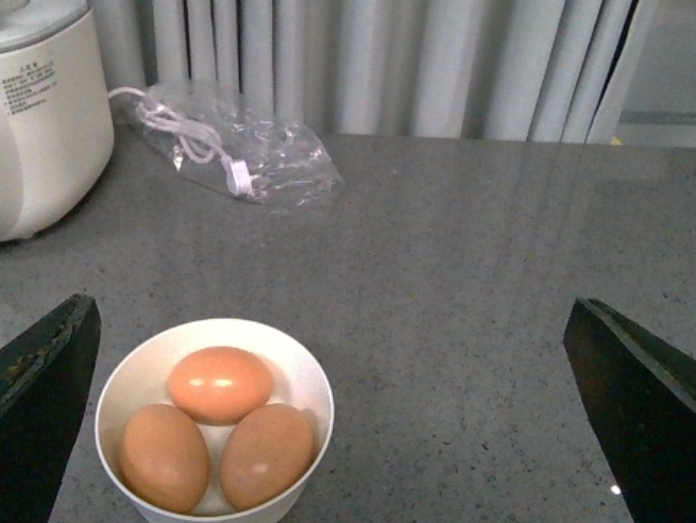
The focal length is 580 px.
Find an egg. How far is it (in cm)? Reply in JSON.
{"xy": [219, 383], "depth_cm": 30.5}
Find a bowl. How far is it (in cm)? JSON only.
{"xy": [135, 386], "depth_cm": 30.6}
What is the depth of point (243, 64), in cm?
62.9
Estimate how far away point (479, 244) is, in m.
0.488
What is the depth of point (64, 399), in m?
0.089
